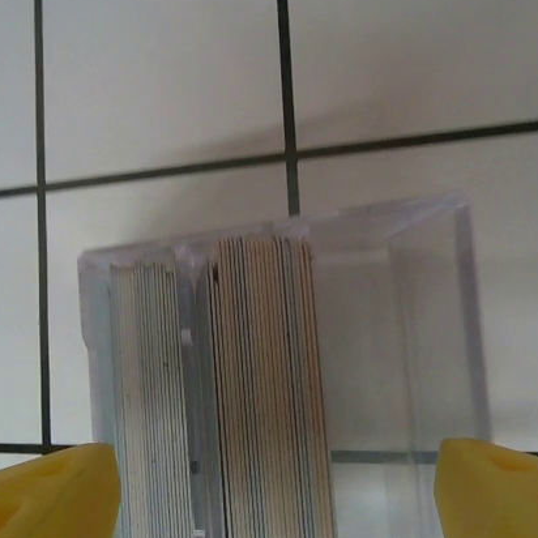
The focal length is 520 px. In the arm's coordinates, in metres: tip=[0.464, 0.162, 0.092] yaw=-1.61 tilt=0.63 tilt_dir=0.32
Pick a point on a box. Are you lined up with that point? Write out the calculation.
Box: pixel (371, 286)
Spot straight below the gripper: (334, 411)
Error right in the image ≈ 0.013 m
Error up in the image ≈ 0.041 m
Image right, in the arm's axes = (cos(yaw), sin(yaw)) = (cos(-1.61), sin(-1.61)) = (-0.039, -0.999)
Image up, in the arm's axes = (-sin(yaw), cos(yaw)) = (0.999, -0.039)
Move = error right · image right + error up · image up = 0.013 · (-0.039, -0.999) + 0.041 · (0.999, -0.039) = (0.040, -0.015) m
Goal = tip + move = (0.464, 0.162) + (0.040, -0.015) = (0.504, 0.147) m
Length of the move = √(0.040² + (-0.015)²) = 0.043 m
Lined up (within 0.02 m)? 0.043 ≥ 0.02, so no
